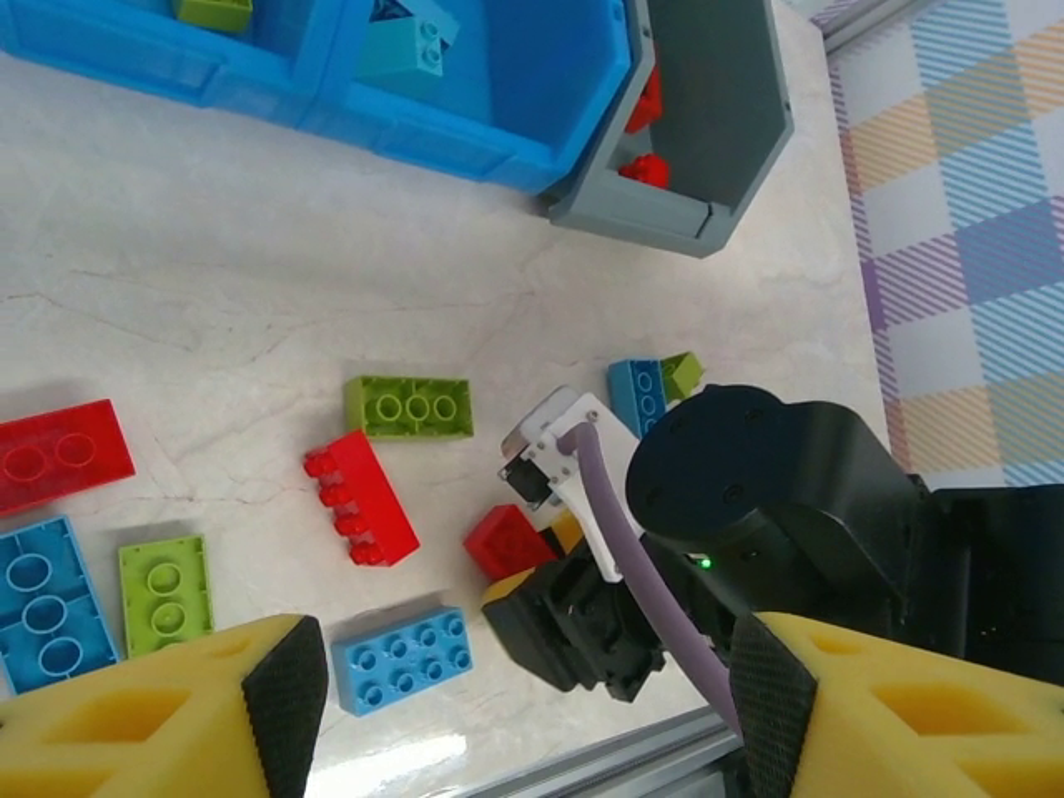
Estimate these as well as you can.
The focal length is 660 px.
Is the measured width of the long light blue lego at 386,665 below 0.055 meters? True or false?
True

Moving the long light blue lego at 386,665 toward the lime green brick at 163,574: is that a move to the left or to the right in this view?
Left

